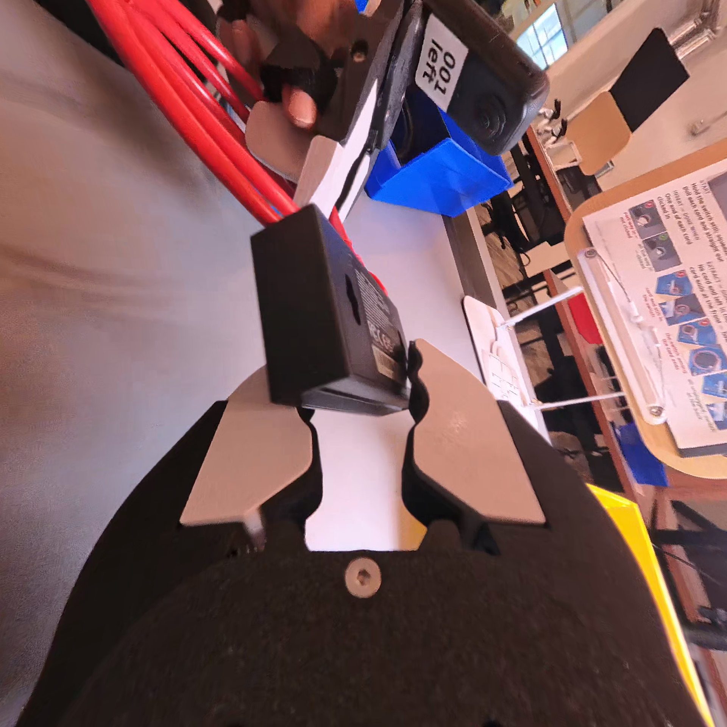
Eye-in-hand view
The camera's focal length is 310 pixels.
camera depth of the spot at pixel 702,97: 130.7 inches
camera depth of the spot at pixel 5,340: 4.6 inches
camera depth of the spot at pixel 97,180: 6.2 inches
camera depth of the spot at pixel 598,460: 54.0 inches
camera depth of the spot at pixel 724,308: 12.4 inches
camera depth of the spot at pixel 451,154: 12.5 inches
